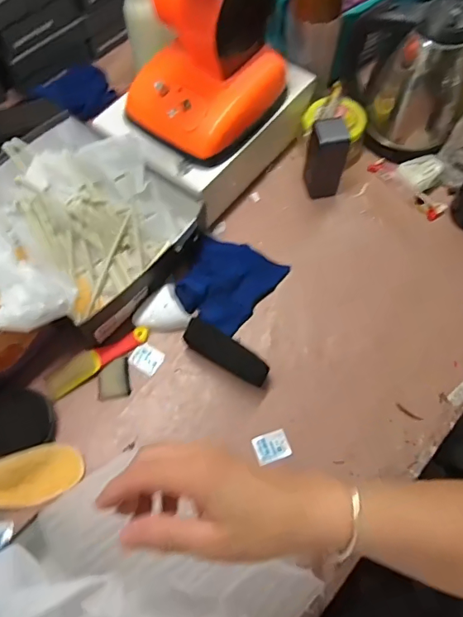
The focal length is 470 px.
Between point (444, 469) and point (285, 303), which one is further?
point (444, 469)

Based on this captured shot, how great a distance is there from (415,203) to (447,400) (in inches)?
12.95

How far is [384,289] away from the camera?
29.18 inches

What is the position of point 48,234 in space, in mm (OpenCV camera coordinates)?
(-285, -116, 724)

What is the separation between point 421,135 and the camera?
0.803m

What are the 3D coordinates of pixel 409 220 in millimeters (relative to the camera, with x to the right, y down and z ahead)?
(294, -146, 791)

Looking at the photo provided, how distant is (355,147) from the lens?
0.840 m

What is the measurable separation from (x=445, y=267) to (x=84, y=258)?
1.864 feet

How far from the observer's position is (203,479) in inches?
11.61

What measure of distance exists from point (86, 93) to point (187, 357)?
0.584 meters

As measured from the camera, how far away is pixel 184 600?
33.7cm

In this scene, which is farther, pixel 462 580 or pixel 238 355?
pixel 238 355

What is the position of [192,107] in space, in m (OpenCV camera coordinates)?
(-0.056, -0.285, 0.665)

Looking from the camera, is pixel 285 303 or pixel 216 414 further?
pixel 285 303

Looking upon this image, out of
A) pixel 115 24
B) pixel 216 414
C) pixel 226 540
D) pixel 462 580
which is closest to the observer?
pixel 226 540

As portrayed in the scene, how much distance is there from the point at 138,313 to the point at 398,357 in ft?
1.257

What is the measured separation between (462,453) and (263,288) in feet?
1.931

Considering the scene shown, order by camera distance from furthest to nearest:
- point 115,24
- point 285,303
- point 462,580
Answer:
point 115,24 → point 285,303 → point 462,580

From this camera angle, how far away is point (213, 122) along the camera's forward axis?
66.6 cm

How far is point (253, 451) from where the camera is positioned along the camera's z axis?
0.637m

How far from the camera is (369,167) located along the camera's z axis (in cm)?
82.7

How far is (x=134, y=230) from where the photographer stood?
0.718 m

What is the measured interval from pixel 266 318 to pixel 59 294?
302mm
